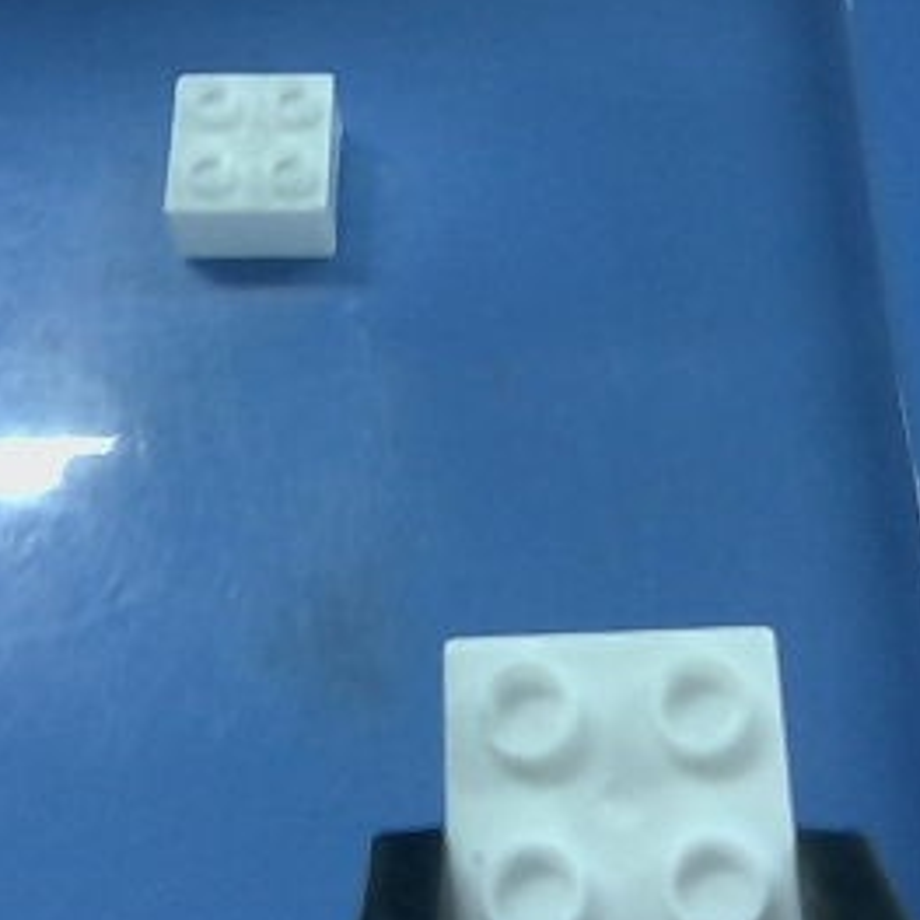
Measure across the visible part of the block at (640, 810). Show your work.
Physical span ≈ 3.1 cm
Endpoints: (445, 819), (788, 804)
Span in the image = √((788 − 445)² + (819 − 804)²) = 343 px
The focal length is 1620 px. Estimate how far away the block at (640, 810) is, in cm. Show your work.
Depth = focal length × physical span ÷ span in the image = 1620 × 3.1 ÷ 343 = 14.6 cm
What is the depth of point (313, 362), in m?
0.325
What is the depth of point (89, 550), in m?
0.307
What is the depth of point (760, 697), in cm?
15.1
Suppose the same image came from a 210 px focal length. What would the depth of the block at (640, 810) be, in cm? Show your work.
Depth = focal length × physical span ÷ span in the image = 210 × 3.1 ÷ 343 = 1.9 cm
